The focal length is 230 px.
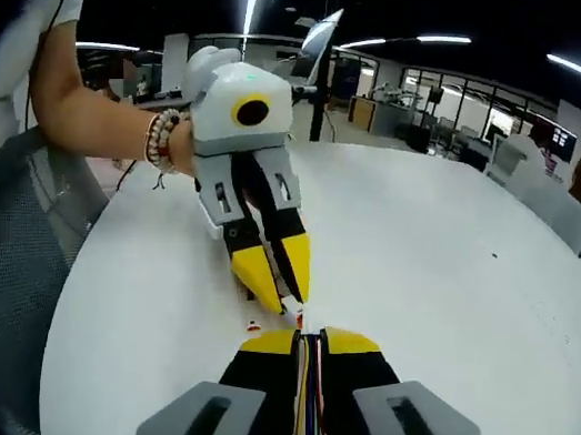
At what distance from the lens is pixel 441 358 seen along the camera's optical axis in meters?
0.147

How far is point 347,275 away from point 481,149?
4610 millimetres

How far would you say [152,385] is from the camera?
11.4cm

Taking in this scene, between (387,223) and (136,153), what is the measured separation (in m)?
0.344

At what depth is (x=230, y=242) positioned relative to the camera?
0.152 m

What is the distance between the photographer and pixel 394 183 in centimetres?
45.8

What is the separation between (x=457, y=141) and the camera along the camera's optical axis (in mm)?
3662

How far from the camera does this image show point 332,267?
0.238 metres

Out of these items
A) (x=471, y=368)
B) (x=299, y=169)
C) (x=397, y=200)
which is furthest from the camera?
(x=299, y=169)

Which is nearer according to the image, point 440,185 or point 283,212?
point 283,212

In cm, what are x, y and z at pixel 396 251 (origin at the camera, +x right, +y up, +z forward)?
(13.1, -4.2, 27.0)

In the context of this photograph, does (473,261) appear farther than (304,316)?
Yes

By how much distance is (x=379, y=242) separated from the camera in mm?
283

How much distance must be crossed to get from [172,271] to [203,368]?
0.350 feet

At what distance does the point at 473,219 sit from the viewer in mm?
378

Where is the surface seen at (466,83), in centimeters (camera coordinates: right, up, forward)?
(391.4, 313.8, 356.3)

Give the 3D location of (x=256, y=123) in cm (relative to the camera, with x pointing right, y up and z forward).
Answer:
(-2.5, 6.6, 15.6)

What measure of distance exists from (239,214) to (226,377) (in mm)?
114

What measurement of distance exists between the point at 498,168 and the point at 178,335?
2.576 metres

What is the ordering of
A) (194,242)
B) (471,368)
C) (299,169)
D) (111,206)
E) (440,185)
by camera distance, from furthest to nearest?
(440,185) > (299,169) > (111,206) > (194,242) > (471,368)

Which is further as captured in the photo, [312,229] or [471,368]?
[312,229]

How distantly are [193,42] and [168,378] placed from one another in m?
6.654

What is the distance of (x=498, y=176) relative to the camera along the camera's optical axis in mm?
1558
